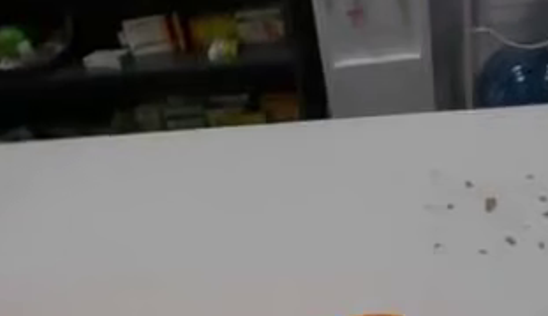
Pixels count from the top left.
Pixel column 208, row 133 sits 61 centimetres from the camera.
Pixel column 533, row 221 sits 39 centimetres from the camera.
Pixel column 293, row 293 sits 38 centimetres from the camera.
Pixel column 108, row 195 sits 54 centimetres from the camera.
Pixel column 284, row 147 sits 55 centimetres from the camera.
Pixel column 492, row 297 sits 34 centimetres from the camera.
